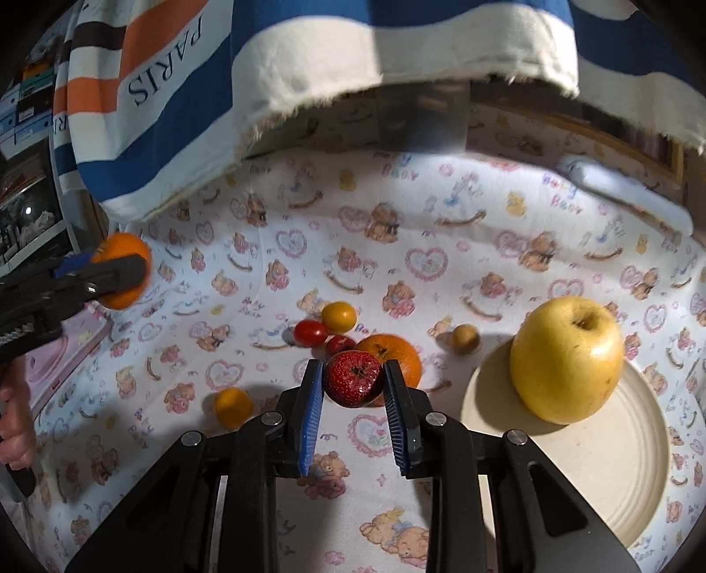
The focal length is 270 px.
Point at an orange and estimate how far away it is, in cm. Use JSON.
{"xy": [231, 404], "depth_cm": 15.3}
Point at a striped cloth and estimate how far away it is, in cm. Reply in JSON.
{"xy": [197, 94], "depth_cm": 14.4}
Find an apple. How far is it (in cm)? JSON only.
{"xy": [567, 349], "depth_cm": 11.2}
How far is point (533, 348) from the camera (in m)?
0.13
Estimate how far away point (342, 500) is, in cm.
12.2
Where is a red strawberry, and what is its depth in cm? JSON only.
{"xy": [351, 381], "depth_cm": 10.8}
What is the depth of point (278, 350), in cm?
22.4
